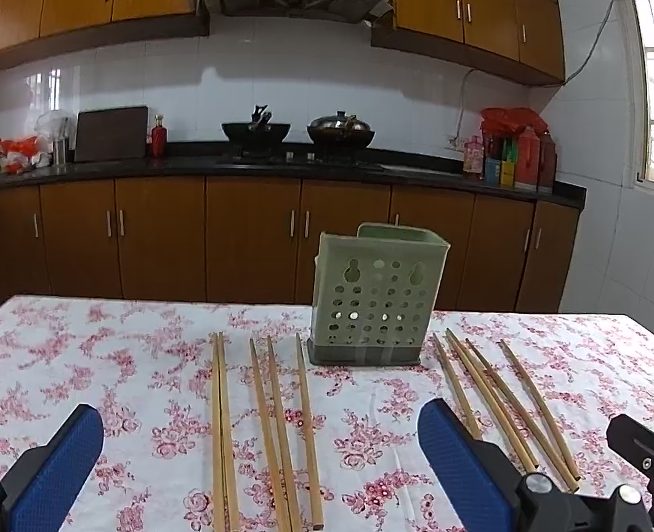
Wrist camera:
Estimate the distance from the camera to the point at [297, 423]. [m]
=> The camera is 0.30 m from the point at [297, 423].
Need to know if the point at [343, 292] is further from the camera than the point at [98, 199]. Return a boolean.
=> False
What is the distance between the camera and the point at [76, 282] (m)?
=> Roughly 1.40 m.
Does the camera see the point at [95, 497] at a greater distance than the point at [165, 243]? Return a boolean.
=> False
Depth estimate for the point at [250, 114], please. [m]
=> Its depth is about 1.85 m.
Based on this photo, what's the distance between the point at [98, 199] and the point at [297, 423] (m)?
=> It's about 1.41 m.
